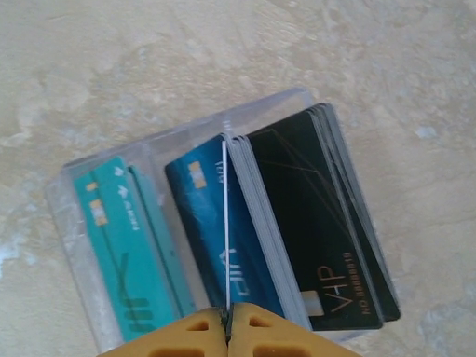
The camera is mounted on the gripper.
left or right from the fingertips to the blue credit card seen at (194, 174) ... Left
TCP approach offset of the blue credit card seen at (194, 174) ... 6.3 centimeters
